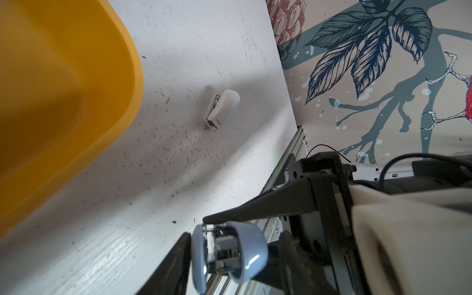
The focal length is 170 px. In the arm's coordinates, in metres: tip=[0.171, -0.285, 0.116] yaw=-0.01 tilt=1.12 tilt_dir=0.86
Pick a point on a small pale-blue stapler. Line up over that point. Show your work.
Small pale-blue stapler: pixel (230, 252)
Where the gripper would land: (233, 239)
Gap right in the image: about -0.012 m
Gap up in the image: about -0.003 m
Image right, in the arm's axes = (cos(yaw), sin(yaw)) = (cos(-0.01), sin(-0.01)) = (1.000, -0.010)
Image up, in the arm's axes = (-sin(yaw), cos(yaw)) = (0.010, 1.000)
Move = gap right * image right + gap up * image up = -0.012 * (1.000, -0.010) + (-0.003) * (0.010, 1.000) = (-0.012, -0.003) m
Goal = tip + move = (0.171, -0.285) + (-0.012, -0.003) = (0.159, -0.288) m
Length of the move = sqrt((-0.012)^2 + (-0.003)^2) = 0.012 m
Lined up before moving (within 0.02 m)? 0.012 < 0.02, so yes
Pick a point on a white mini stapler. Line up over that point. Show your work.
White mini stapler: pixel (223, 108)
Where the gripper would land: (233, 239)
Gap right in the image: about 0.071 m, ignoring height (the point only appears left of the landing spot because of the viewpoint)
Gap up in the image: about 0.132 m
Image right, in the arm's axes = (cos(yaw), sin(yaw)) = (cos(-0.01), sin(-0.01)) = (1.000, -0.010)
Image up, in the arm's axes = (-sin(yaw), cos(yaw)) = (0.010, 1.000)
Move = gap right * image right + gap up * image up = 0.071 * (1.000, -0.010) + 0.132 * (0.010, 1.000) = (0.072, 0.131) m
Goal = tip + move = (0.171, -0.285) + (0.072, 0.131) = (0.243, -0.154) m
Length of the move = sqrt(0.072^2 + 0.131^2) = 0.149 m
Lined up before moving (within 0.02 m)? 0.149 >= 0.02, so no
